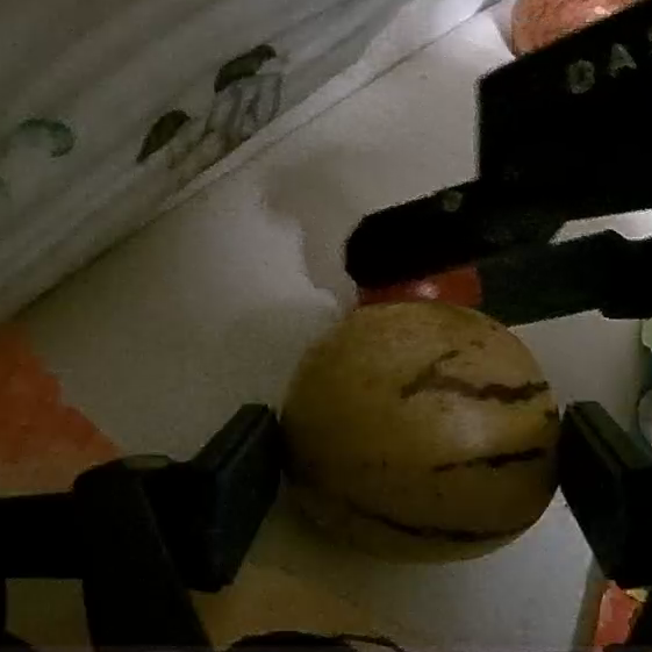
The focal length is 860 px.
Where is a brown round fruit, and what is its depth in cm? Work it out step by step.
Location: (418, 424)
Edge pixels: (282, 431), (557, 431)
Apparent size = 557 - 282 = 275 px
Real size ≈ 4.7 cm
Distance = focal length · real size / apparent size = 860 · 4.7 / 275 = 14.7 cm
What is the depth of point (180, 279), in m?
0.205
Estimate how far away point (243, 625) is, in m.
0.144
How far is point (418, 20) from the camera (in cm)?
35.0
